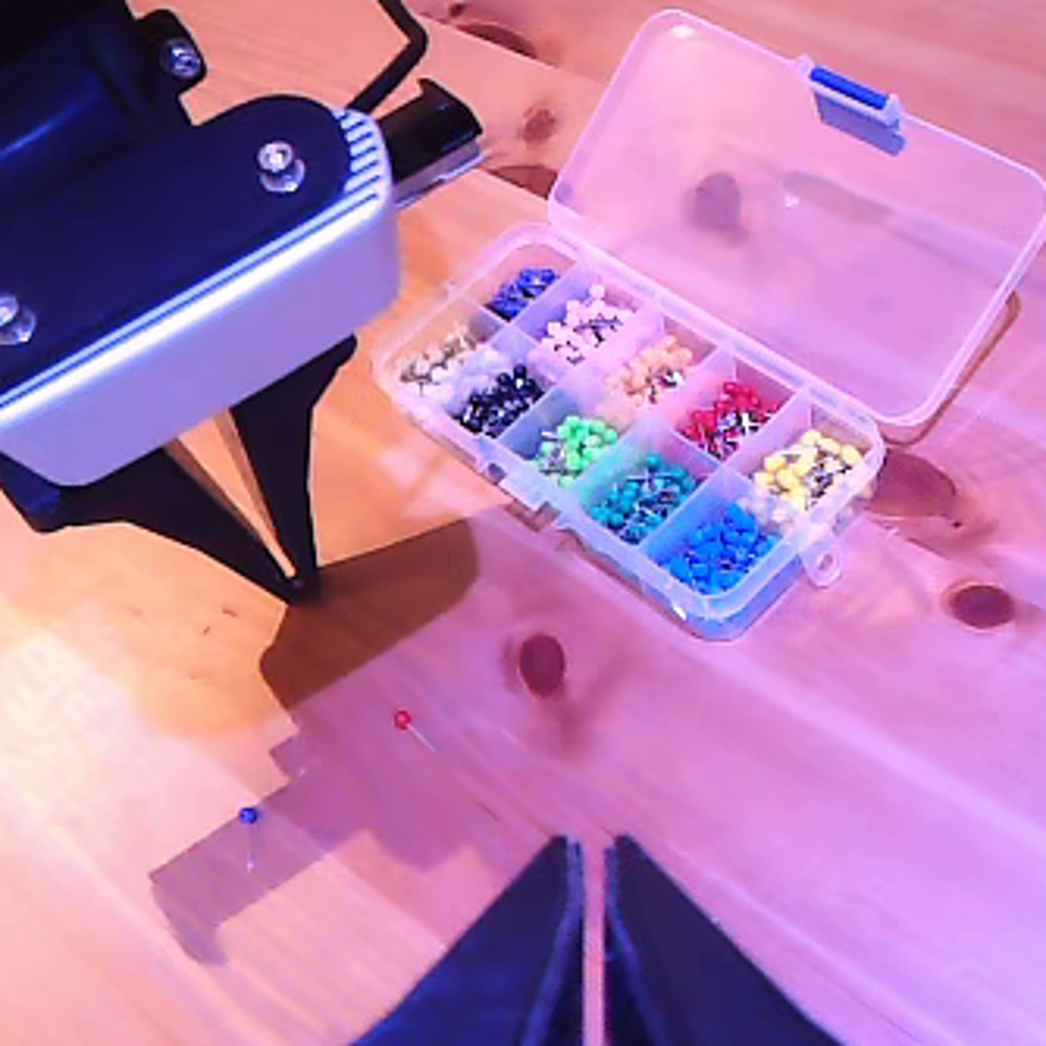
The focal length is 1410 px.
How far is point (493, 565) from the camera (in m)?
0.353
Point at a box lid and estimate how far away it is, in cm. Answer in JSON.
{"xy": [768, 186], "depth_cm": 40.4}
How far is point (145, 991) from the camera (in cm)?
31.0
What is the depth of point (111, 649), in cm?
36.0
